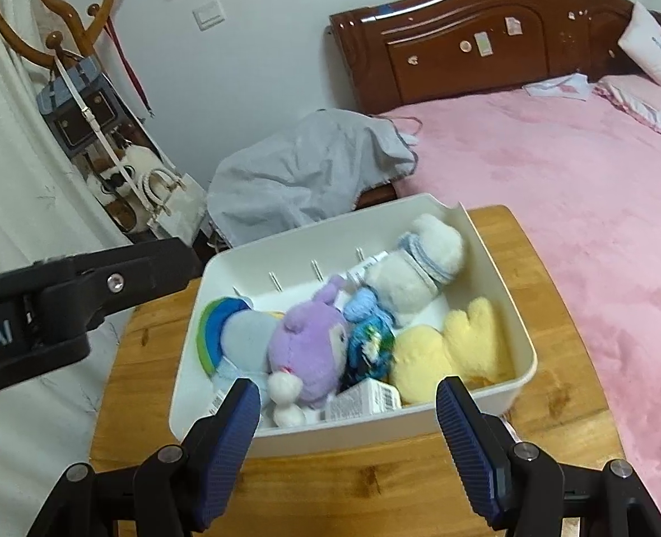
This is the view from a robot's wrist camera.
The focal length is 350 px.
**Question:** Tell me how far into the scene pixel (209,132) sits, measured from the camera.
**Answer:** around 111.1 centimetres

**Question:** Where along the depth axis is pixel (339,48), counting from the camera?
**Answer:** around 95.0 centimetres

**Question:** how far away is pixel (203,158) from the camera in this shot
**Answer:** around 116.6 centimetres

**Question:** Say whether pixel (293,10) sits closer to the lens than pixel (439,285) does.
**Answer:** no

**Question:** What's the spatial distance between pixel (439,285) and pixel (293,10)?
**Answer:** around 103.4 centimetres

